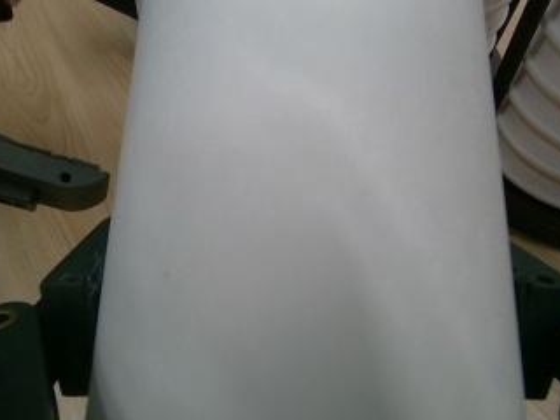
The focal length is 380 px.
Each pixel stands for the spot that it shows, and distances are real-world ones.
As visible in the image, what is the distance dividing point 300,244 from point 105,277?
3.5 cm

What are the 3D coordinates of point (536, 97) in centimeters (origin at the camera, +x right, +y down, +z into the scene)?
(9.8, -4.3, 15.2)

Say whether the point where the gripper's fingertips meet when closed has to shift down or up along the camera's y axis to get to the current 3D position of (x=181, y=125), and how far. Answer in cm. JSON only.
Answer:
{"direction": "up", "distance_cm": 1.9}

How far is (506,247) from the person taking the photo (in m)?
0.063

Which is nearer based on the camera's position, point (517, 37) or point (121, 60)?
point (517, 37)

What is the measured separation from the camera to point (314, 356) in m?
0.051

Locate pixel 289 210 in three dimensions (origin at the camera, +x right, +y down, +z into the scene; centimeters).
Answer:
(0.1, 0.0, 5.3)

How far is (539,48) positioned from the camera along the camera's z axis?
14.7 cm

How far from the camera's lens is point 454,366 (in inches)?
2.11

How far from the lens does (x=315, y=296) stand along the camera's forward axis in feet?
0.171

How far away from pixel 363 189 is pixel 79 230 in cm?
17.9

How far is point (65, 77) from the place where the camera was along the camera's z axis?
0.266 meters

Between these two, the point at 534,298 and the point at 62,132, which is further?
the point at 62,132

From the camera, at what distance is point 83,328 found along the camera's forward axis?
63 mm

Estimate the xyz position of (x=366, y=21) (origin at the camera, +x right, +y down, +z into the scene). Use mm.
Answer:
(13, -28, 56)

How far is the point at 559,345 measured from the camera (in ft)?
0.232

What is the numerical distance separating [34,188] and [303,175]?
86mm

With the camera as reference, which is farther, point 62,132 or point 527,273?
point 62,132

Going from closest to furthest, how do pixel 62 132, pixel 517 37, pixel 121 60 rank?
pixel 517 37
pixel 62 132
pixel 121 60

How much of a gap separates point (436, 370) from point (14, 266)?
200 mm

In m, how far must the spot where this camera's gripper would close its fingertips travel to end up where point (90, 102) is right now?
0.203

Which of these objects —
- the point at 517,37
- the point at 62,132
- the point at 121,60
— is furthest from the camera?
the point at 121,60

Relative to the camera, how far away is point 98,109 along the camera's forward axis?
0.243m

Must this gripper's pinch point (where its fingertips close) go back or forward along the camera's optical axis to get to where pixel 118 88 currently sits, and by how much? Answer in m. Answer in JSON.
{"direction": "forward", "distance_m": 0.142}

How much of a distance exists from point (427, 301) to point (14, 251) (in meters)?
0.205

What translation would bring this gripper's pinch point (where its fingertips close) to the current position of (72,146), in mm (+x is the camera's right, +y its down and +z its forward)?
(-129, -46, 113)

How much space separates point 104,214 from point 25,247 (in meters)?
0.043
